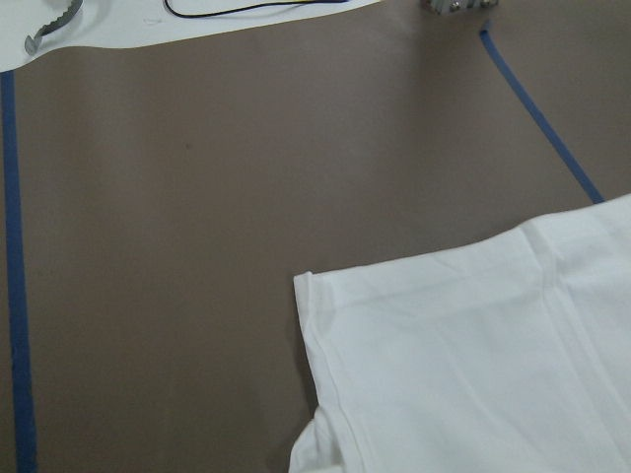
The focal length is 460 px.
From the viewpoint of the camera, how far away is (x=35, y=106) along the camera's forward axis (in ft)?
0.901

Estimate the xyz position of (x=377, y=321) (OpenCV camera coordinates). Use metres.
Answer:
(0.034, 0.046, 0.256)

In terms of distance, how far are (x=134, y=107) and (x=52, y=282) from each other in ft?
0.387

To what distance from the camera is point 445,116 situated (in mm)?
330

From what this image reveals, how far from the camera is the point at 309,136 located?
0.986 ft

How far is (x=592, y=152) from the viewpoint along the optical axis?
342 mm

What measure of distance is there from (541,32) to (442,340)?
0.295m

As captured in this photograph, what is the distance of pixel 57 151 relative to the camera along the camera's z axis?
0.265m

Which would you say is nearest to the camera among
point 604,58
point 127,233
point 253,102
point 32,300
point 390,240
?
point 32,300

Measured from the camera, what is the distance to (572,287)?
0.945 feet

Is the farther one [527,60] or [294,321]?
[527,60]

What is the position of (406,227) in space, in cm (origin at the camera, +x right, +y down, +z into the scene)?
(5.6, -0.7, 28.5)

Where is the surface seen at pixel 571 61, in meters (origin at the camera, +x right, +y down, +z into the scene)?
(0.213, -0.148, 0.381)

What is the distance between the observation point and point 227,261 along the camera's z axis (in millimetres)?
257

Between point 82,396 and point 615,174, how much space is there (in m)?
0.372

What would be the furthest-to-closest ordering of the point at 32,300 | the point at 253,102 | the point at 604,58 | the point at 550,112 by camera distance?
1. the point at 604,58
2. the point at 550,112
3. the point at 253,102
4. the point at 32,300

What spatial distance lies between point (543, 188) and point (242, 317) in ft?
0.733

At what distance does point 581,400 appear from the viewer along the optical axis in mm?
259

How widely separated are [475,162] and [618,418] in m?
0.177

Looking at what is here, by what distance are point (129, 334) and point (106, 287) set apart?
2.8 centimetres

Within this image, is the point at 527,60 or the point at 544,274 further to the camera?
the point at 527,60

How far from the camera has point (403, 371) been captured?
24.8 cm

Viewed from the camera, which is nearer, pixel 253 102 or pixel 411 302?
pixel 411 302
